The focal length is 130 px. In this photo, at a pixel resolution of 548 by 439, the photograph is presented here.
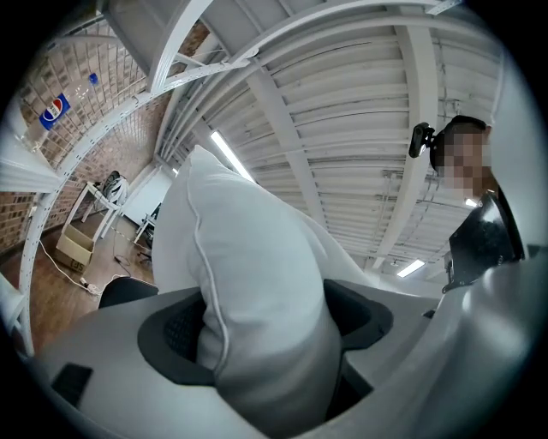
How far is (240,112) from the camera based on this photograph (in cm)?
178.6

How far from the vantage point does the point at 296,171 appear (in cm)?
199.8

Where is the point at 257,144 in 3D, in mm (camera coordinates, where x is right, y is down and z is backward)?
(-337, -1396, -2259)

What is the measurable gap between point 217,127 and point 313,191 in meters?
2.410

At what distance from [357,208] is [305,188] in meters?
1.236

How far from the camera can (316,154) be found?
6.309 ft

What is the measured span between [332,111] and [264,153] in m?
1.462

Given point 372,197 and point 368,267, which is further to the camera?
point 368,267

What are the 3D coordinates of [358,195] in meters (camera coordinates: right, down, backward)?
(1.551, -0.429, -2.165)

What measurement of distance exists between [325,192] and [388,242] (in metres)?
1.733

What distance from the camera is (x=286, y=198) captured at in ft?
11.020

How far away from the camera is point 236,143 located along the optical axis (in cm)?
244.8

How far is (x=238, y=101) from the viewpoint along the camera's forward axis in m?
1.613

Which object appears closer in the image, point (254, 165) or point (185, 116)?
point (185, 116)

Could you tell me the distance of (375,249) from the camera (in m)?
3.335

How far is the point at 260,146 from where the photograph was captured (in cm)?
226.1

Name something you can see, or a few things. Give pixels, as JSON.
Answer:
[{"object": "cushion", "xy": [258, 292]}]

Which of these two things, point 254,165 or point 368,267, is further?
point 368,267
